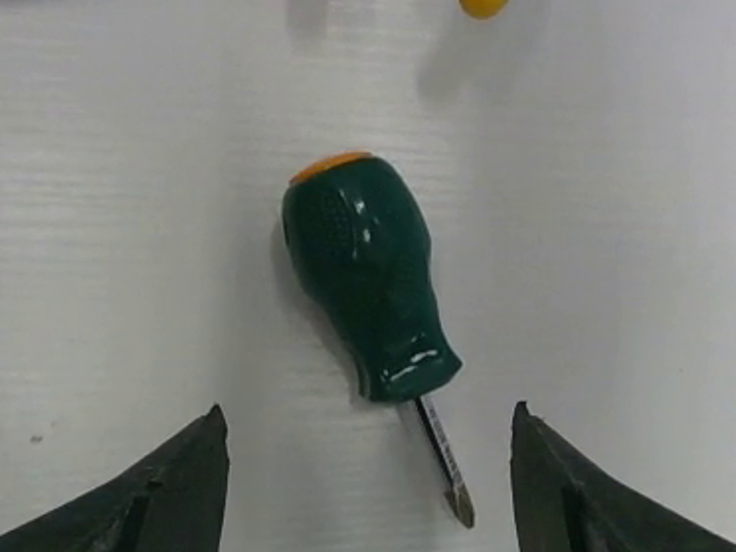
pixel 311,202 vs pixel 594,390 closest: pixel 311,202
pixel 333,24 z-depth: 0.22 m
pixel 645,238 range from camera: 0.22 m
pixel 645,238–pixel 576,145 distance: 0.03 m
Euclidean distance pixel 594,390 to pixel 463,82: 0.09 m
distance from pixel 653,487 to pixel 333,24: 0.15 m
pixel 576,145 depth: 0.22 m
